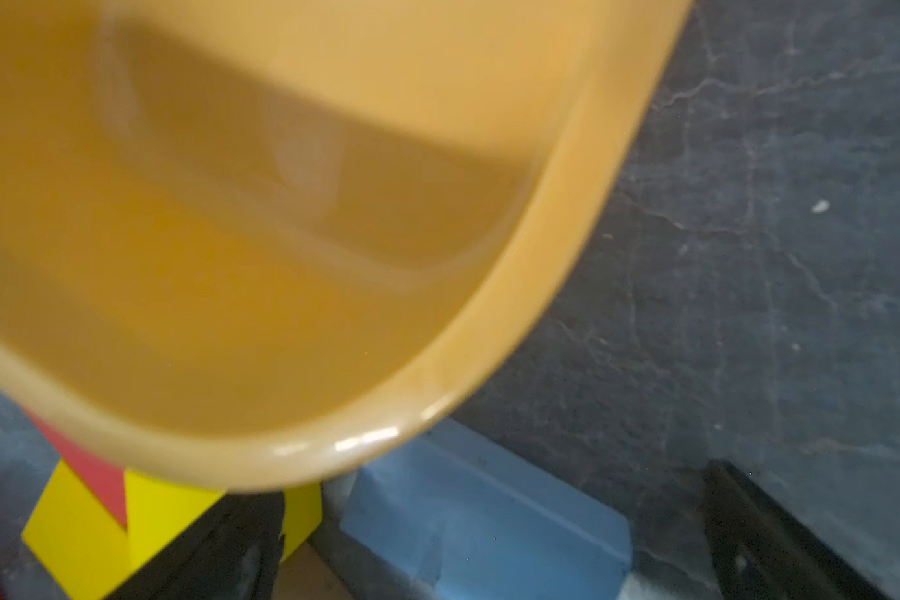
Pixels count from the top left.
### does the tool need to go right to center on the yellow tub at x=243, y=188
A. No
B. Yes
A. No

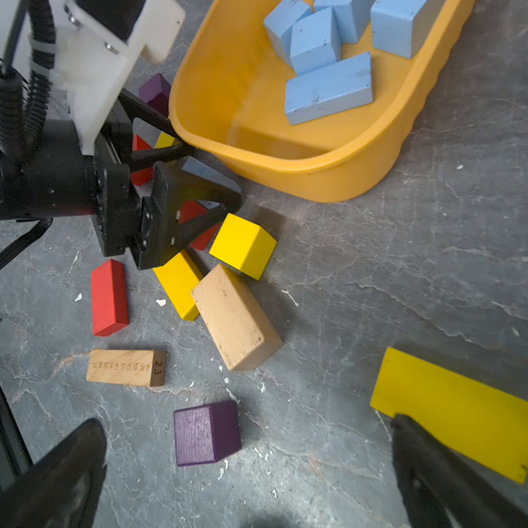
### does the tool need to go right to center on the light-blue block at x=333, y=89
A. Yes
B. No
A. Yes

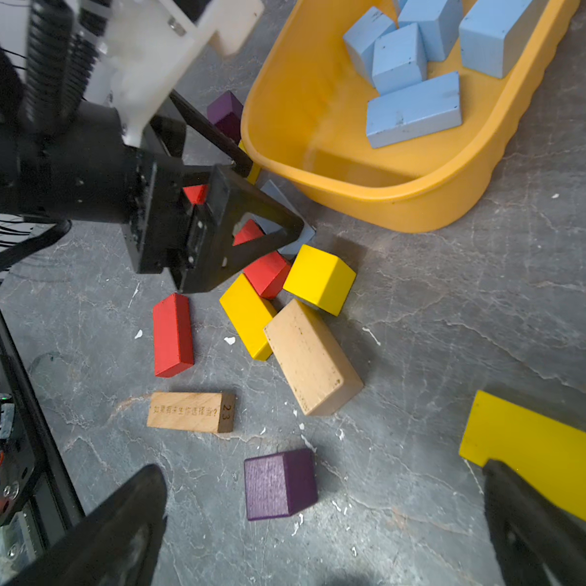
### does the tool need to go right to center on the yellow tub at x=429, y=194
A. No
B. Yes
B. Yes

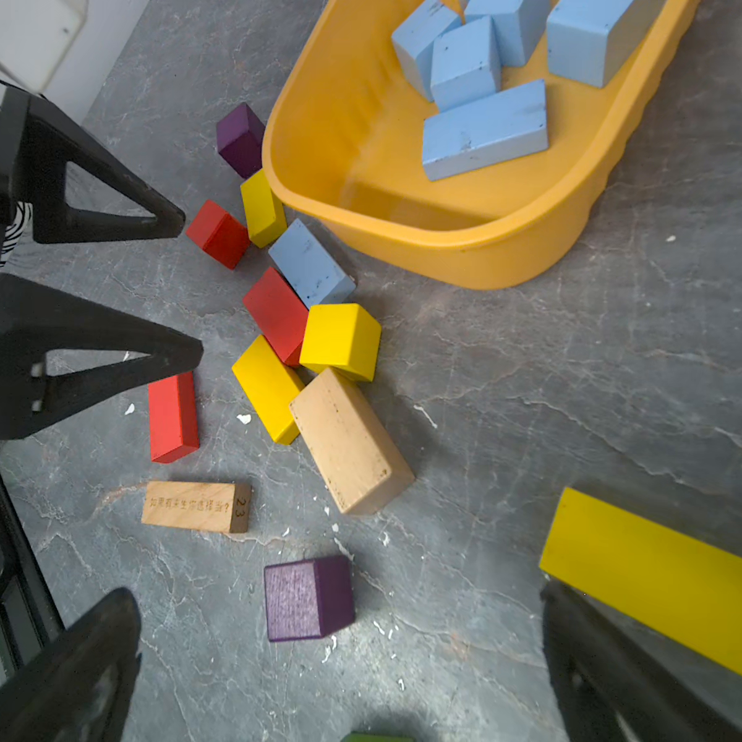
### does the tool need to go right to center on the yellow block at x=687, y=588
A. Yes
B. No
A. Yes

